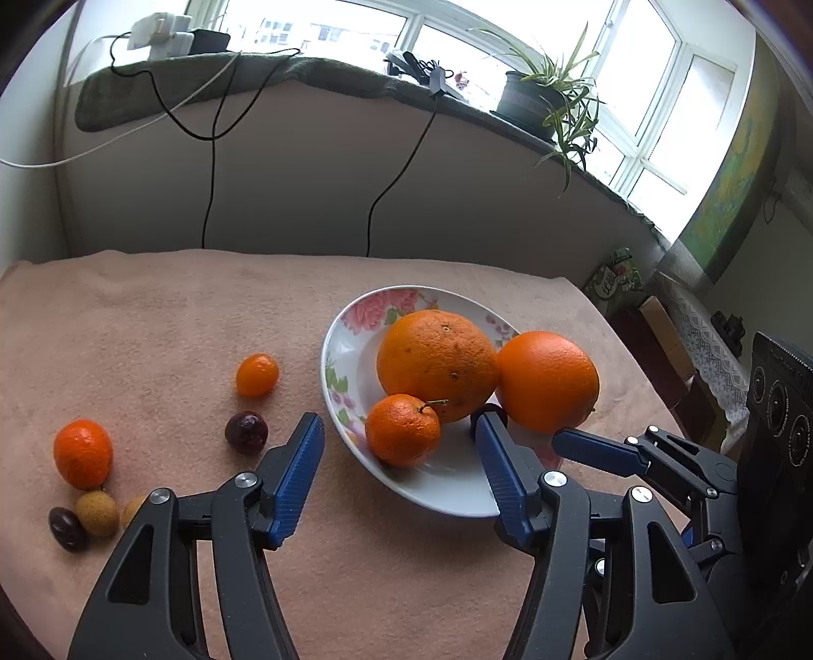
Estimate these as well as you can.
* **deeper of the plate at pixel (350, 355) and the mandarin at pixel (402, 430):** the plate
* **the mandarin at pixel (402, 430) measured width:** 0.034 m
